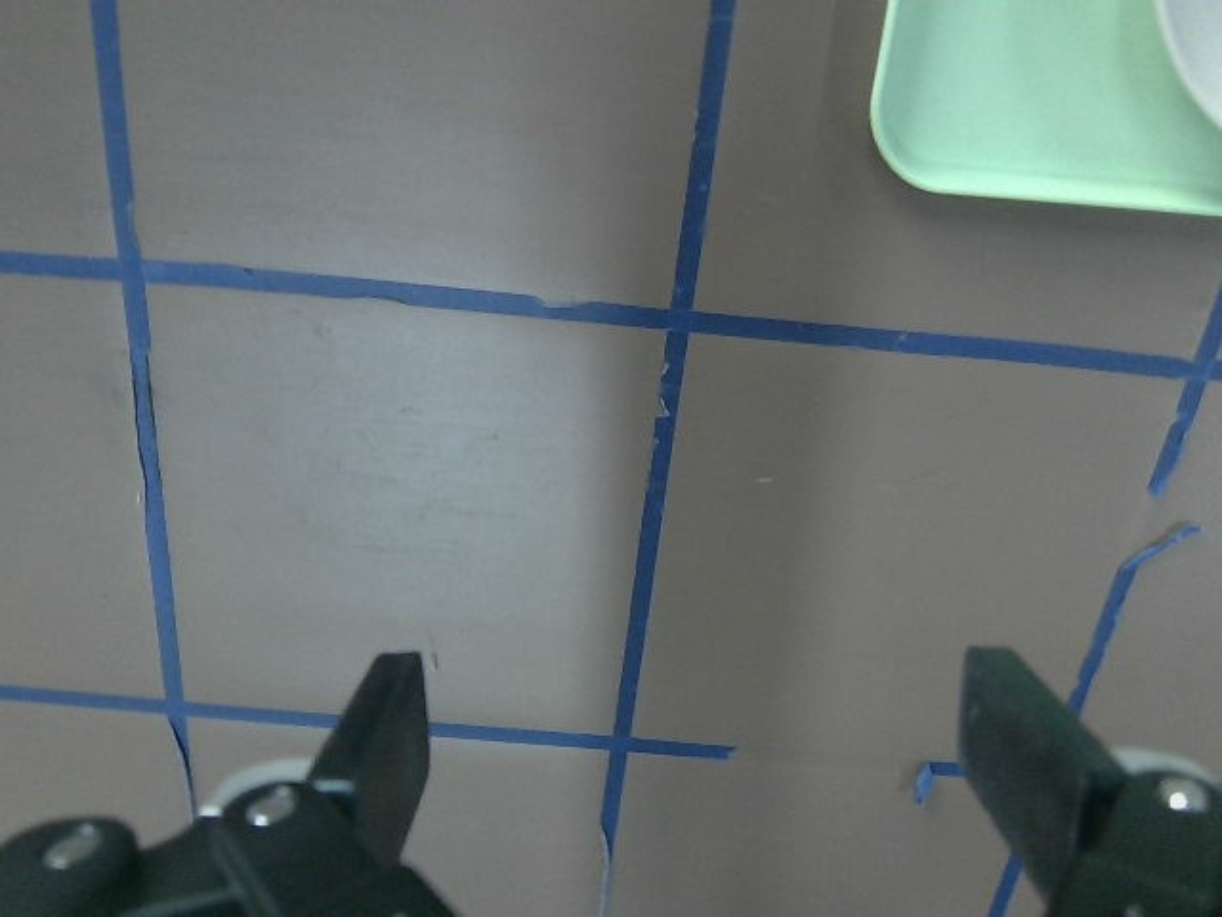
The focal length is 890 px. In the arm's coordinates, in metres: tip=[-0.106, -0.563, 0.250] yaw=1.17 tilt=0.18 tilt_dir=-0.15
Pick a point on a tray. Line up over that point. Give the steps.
Tray: at (1028, 100)
Where the gripper would land: (638, 329)
Offset right in the image ≈ 0.159 m
Offset up in the image ≈ 0.092 m
Image right, in the arm's axes = (cos(yaw), sin(yaw)) = (cos(1.17), sin(1.17)) = (0.390, 0.921)
Image up, in the arm's axes = (-sin(yaw), cos(yaw)) = (-0.921, 0.390)
Move = offset right × image right + offset up × image up = 0.159 × (0.390, 0.921) + 0.092 × (-0.921, 0.390) = (-0.023, 0.182) m
Target = tip + move = (-0.106, -0.563) + (-0.023, 0.182) = (-0.129, -0.381) m
Distance to move = √((-0.023)² + 0.182²) = 0.183 m
Lined up before moving (within 0.02 m)? 0.183 ≥ 0.02, so no
